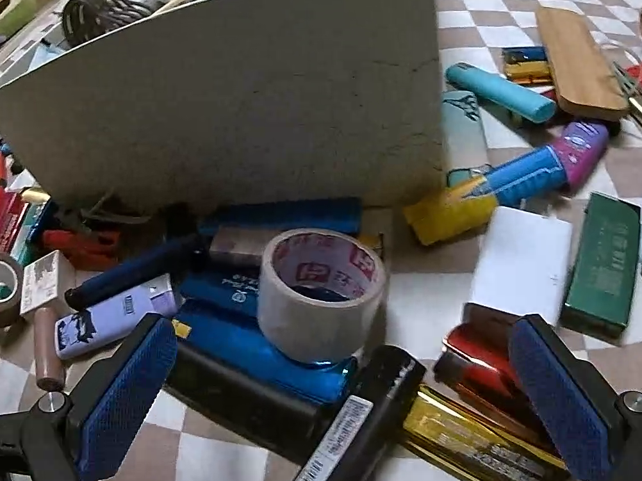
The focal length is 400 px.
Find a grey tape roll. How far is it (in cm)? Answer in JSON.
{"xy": [321, 282], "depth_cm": 16.3}
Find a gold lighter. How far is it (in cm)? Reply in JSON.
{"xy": [449, 435], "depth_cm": 10.9}
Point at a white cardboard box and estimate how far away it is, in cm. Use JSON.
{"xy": [293, 88], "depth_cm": 14.4}
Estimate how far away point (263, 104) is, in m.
0.151
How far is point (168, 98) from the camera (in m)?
0.150
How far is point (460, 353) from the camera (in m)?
0.126
